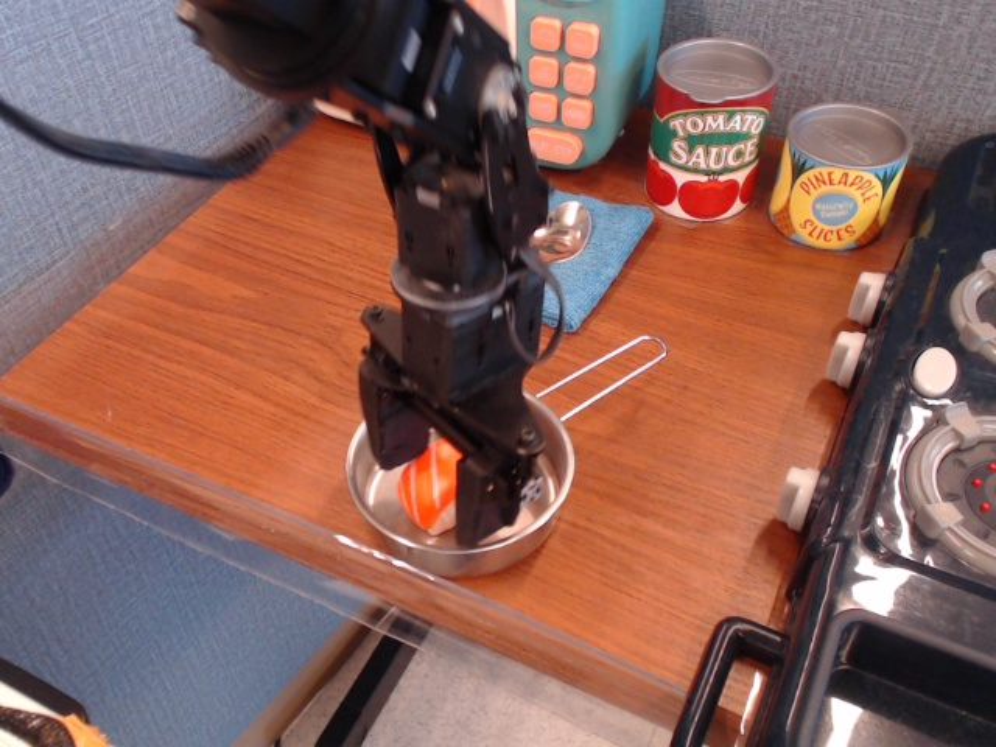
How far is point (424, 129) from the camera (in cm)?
24.4
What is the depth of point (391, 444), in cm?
39.7
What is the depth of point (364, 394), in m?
0.381
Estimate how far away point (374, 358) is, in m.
0.377
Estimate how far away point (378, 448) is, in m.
0.396
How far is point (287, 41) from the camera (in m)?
0.200
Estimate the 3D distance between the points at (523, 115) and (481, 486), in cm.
12.9
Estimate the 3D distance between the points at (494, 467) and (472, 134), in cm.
12.2
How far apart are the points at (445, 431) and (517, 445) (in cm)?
4.6
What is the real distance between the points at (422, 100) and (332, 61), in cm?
4.0
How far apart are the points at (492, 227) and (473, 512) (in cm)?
11.0
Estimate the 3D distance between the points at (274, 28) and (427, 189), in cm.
10.6
